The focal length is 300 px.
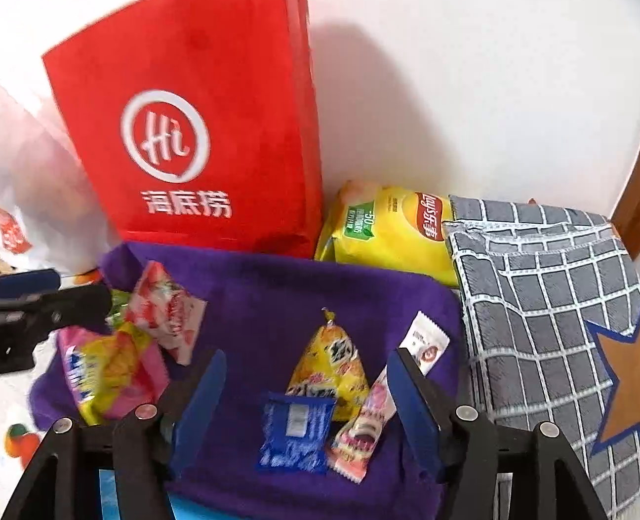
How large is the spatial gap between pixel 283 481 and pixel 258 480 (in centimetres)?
1.8

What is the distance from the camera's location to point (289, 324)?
0.844ft

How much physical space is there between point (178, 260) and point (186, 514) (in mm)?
237

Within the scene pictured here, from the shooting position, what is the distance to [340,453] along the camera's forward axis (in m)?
0.17

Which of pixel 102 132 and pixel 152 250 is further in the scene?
pixel 152 250

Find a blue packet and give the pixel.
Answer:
(296, 437)

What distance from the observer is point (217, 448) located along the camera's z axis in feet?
0.60

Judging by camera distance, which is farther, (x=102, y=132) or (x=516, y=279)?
(x=516, y=279)

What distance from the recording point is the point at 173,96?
175 millimetres

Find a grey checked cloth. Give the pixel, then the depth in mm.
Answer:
(547,313), 223 mm

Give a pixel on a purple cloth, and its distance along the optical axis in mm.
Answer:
[281, 294], 277 mm

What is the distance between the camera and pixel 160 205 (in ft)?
0.84

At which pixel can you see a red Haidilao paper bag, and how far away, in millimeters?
[202,136], 198 millimeters

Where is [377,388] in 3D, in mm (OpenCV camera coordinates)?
(39, 85, 187)

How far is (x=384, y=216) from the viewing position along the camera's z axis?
28.9 cm

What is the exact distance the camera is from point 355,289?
263mm

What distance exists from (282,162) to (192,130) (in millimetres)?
72

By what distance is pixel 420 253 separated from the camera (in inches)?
10.70

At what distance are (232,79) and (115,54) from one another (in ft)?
0.33

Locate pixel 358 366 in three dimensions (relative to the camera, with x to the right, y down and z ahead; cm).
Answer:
(2.7, 7.3, 20.1)

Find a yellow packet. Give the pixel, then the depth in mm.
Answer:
(333, 368), 189 mm

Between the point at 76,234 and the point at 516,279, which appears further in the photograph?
the point at 76,234

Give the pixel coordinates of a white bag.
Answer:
(9, 185)
